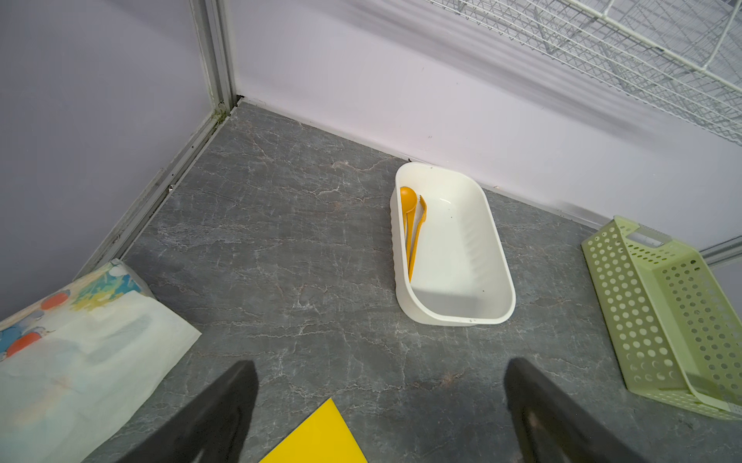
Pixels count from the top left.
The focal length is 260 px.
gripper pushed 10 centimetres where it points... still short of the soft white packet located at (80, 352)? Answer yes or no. No.
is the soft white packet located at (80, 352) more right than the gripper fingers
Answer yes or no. No.
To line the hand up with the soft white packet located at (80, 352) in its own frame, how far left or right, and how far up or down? Left: 23.2 centimetres, down: 8.7 centimetres.
